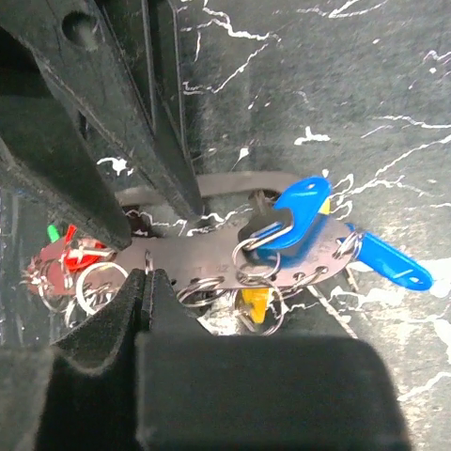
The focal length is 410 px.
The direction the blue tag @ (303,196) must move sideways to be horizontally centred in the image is left.
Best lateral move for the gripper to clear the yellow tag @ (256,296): left.
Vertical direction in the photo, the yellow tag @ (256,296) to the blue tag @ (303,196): up.
